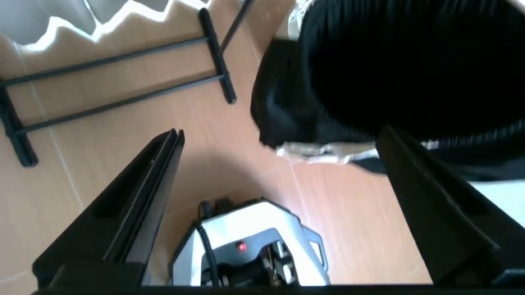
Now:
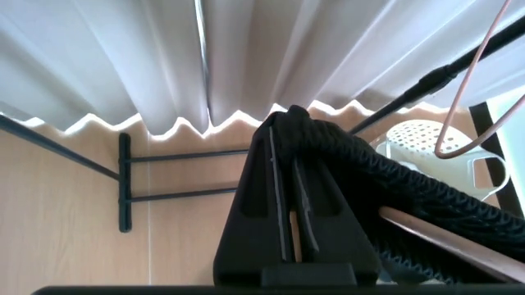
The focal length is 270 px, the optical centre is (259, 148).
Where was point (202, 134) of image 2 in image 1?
[91, 36]
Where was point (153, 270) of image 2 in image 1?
[81, 195]
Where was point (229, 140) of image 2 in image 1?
[128, 40]
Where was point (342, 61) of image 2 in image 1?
out of view
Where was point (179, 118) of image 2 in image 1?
[52, 18]
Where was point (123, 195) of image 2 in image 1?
[10, 126]
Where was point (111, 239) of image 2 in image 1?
[16, 177]
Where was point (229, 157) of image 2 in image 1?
[134, 61]
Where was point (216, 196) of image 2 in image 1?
[130, 106]
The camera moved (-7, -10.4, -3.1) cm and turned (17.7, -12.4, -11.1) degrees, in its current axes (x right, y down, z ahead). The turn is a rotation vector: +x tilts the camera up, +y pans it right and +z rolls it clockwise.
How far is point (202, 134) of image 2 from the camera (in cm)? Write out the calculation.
Same point in image 1: (91, 36)
Lens distortion: small
With the camera's turn undone = (91, 36) rotated by (-17.7, 12.4, 11.1) degrees = (186, 111)
Shift in y = 111 - 134 = -23 px
Pixels from centre = 111 - 148 = -37 px
Depth = (focal length * move down - pixels from centre * move ahead) / shift = (270 * (-10.4) - (-37) * (-3.1)) / (-23) = (-2808 - 114.7) / (-23) = -2922.7 / (-23) = 127.1 cm
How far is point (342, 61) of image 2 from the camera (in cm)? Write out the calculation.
Same point in image 1: out of view, so can't triangulate
Depth by eye: about 87.6 cm
